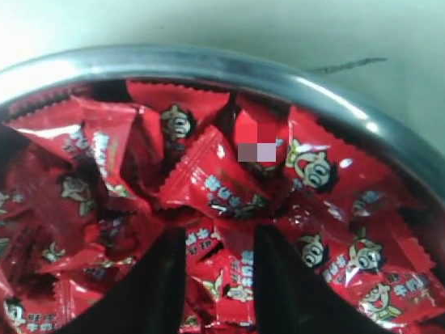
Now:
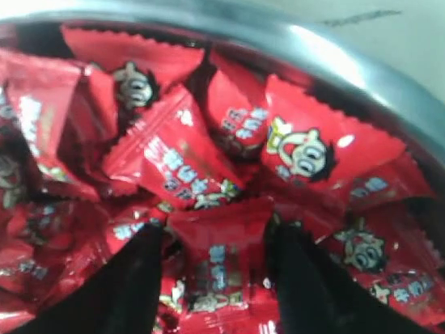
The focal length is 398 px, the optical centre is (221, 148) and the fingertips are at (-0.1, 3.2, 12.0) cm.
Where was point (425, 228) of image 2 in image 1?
[416, 235]
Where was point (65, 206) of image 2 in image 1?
[129, 218]
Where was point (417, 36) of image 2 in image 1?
[402, 79]
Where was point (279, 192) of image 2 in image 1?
[296, 202]
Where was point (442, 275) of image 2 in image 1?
[433, 274]
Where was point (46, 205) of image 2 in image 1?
[114, 219]
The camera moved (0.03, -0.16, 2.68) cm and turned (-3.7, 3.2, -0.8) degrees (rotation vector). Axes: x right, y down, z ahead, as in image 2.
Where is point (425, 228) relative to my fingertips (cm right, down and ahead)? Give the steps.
In image 1: (416, 235)
Lens distortion: small
Without the rotation = (416, 235) rotated by (3.7, -3.2, 0.8) degrees = (386, 209)
Disparity in x = 386 - 425 = -39 px
Pixels from centre = 386 - 221 = 165 px
Depth = (focal length · move right - pixels from centre · move ahead) / disparity = (398 · 0.03 - 165 · 2.68) / (-39) = (11.94 - 442.2) / (-39) = -430.26 / (-39) = 11.0 cm
Right of the camera = (x - centre x) · depth / focal length = (425 - 221) · 11.0 / 398 = 5.6 cm
Down from the camera = (y - centre y) · depth / focal length = (228 - 148) · 11.0 / 398 = 2.2 cm
From the fingertips = (right, down, depth) - fingertips = (5.6, 2.2, 11.0) - (-0.1, 3.2, 12.0) = (5.7, -1.0, -1.0) cm
Is that point where the fingertips would close? no
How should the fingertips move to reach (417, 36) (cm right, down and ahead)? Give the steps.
In image 1: (402, 79)
Lens distortion: small
Without the rotation = (402, 79) rotated by (3.7, -3.2, 0.8) degrees = (379, 57)
Disparity in x = 379 - 417 = -38 px
Pixels from centre = 379 - 221 = 158 px
Depth = (focal length · move right - pixels from centre · move ahead) / disparity = (398 · 0.03 - 158 · 2.68) / (-38) = (11.94 - 423.44) / (-38) = -411.5 / (-38) = 10.8 cm
Right of the camera = (x - centre x) · depth / focal length = (417 - 221) · 10.8 / 398 = 5.3 cm
Down from the camera = (y - centre y) · depth / focal length = (36 - 148) · 10.8 / 398 = -3.0 cm
From the fingertips = (right, down, depth) - fingertips = (5.3, -3.0, 10.8) - (-0.1, 3.2, 12.0) = (5.4, -6.2, -1.2) cm
Is that point where the fingertips would close? no
